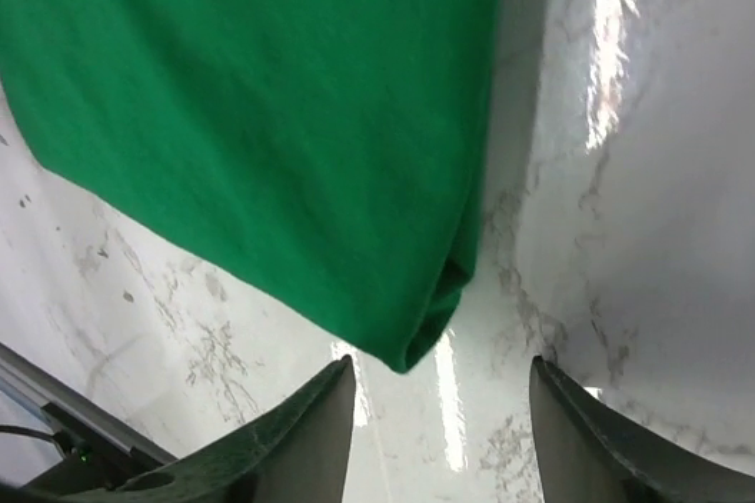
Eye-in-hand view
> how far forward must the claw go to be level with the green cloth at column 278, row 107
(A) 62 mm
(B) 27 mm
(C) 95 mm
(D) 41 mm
D
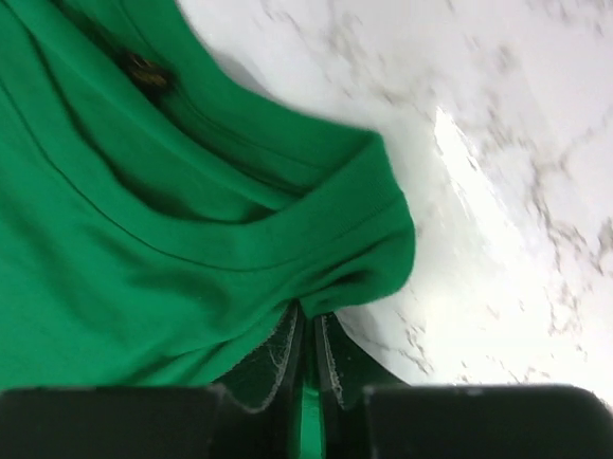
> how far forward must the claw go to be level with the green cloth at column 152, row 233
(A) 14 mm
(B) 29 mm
B
